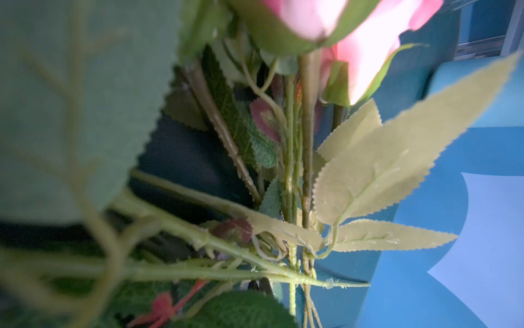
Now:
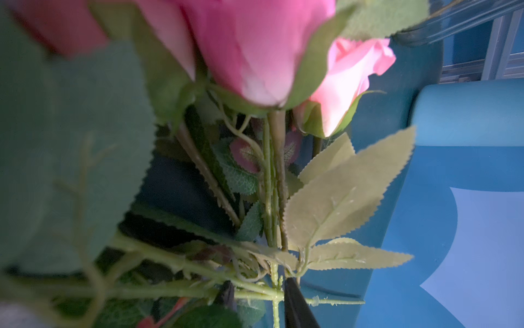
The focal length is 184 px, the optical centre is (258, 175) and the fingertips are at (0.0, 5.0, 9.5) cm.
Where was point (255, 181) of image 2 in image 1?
[273, 154]
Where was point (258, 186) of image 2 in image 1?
[276, 161]
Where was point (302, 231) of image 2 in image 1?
[332, 207]
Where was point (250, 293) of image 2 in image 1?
[272, 275]
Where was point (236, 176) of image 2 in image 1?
[255, 145]
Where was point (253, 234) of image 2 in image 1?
[273, 212]
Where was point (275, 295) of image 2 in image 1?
[295, 277]
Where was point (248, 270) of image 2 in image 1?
[268, 251]
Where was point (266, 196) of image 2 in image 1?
[287, 171]
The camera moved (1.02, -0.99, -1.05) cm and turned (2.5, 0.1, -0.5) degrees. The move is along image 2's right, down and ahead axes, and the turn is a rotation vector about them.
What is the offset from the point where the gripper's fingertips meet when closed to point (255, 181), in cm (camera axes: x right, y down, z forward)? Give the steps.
Match in image 1: (273, 154)
Lens distortion: small, but non-square pixels can throw off triangulation
Depth ≈ 9.9 cm
Right of the camera = (x - centre x) × depth / focal length = (255 - 258) × 9.9 / 184 = -0.2 cm
Down from the camera = (y - centre y) × depth / focal length = (181 - 175) × 9.9 / 184 = 0.3 cm
Offset = (right, down, depth) - fingertips = (-0.2, 0.3, 9.9) - (0.0, 5.0, 9.5) = (-0.2, -4.7, 0.4) cm
Would closing now pinch that exact spot? no
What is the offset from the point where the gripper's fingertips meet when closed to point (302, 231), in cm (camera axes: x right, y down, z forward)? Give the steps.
Match in image 1: (332, 207)
Lens distortion: small
With the camera's turn undone = (332, 207) rotated by (-2.5, -0.1, 0.5) degrees = (332, 216)
Parallax in x = 332 - 302 = 30 px
Pixels from centre = 332 - 258 = 74 px
Depth = (focal length × move right - pixels from centre × move ahead) / parallax = (184 × 1.02 - 74 × (-1.05)) / 30 = (187.68 - (-77.7)) / 30 = 265.38 / 30 = 8.8 cm
Right of the camera ≈ 2.1 cm
Down from the camera ≈ 2.5 cm
Offset = (right, down, depth) - fingertips = (2.1, 2.5, 8.8) - (0.0, 5.0, 9.5) = (2.1, -2.5, -0.7) cm
Would closing now pinch that exact spot? no
